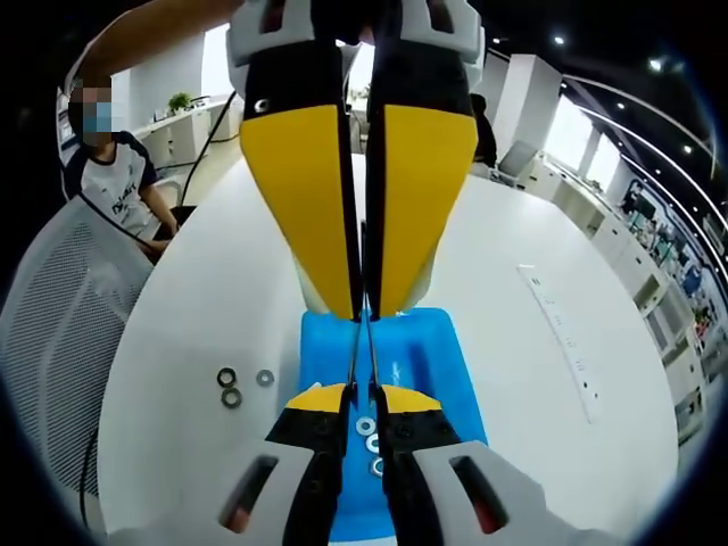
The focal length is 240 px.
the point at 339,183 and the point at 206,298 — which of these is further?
the point at 206,298

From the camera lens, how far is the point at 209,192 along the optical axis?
0.39m

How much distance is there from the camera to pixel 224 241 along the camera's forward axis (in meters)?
0.29

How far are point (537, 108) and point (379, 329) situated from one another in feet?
14.27

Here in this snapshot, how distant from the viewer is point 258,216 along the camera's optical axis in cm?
34.5

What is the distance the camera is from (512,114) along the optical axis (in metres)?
2.60

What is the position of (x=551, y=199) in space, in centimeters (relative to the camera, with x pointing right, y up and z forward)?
(216.5, 91.5, 210.8)

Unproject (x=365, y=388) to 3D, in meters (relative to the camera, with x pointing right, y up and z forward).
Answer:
(-0.001, -0.095, 0.190)

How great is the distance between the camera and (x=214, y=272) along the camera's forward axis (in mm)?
252

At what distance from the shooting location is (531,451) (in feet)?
0.50

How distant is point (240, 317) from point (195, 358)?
0.215 ft

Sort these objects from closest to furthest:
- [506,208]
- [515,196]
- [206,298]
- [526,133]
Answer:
1. [206,298]
2. [506,208]
3. [515,196]
4. [526,133]

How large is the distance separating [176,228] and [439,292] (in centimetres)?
82.9

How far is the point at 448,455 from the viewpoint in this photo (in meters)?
0.05

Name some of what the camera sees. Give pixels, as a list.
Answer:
- tweezers (373,354)

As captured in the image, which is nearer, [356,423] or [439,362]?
[356,423]

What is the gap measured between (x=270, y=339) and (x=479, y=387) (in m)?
0.21

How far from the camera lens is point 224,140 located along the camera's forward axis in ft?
9.72
